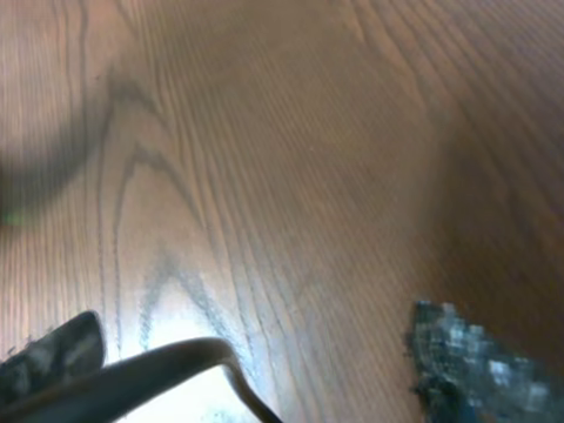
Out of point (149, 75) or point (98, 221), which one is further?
point (149, 75)

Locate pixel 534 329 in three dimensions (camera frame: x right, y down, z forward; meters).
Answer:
(0.133, 0.063, 0.215)

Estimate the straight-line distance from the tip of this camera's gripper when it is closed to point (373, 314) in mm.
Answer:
154

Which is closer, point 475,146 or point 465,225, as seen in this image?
point 465,225

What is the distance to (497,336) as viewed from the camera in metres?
0.216

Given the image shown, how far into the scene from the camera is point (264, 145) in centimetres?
29.9

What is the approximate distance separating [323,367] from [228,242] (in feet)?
0.338

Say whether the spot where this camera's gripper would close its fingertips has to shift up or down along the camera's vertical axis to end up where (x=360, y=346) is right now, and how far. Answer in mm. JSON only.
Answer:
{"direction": "down", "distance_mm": 44}

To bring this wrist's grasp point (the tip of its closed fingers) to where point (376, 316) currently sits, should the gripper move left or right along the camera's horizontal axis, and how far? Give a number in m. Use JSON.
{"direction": "right", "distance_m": 0.065}

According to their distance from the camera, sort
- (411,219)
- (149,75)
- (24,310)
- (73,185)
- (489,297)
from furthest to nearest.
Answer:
(149,75), (73,185), (24,310), (411,219), (489,297)

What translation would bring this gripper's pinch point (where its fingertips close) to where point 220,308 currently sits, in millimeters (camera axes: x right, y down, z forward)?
(-32, 30, 156)

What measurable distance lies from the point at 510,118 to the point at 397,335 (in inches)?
6.51

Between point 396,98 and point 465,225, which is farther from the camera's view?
point 396,98

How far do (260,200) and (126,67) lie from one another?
22.0 cm

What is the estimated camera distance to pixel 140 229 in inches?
11.38

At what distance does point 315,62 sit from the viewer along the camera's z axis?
1.065 ft

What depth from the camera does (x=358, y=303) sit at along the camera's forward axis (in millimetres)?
236

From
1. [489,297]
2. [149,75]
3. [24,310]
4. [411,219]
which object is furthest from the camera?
[149,75]

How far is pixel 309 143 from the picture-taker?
0.292 metres

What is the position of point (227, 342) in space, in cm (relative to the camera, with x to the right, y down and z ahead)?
(-3.5, 8.3, 24.1)

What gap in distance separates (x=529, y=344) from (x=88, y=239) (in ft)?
0.988

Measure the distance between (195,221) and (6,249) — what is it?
0.580 ft

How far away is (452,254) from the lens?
0.783ft

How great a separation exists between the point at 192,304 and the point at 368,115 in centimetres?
18.8

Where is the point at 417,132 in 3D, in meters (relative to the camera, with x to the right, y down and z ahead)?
(0.095, -0.056, 0.278)

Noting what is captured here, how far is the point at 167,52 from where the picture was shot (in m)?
0.370

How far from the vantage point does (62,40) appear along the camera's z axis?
42.0 centimetres
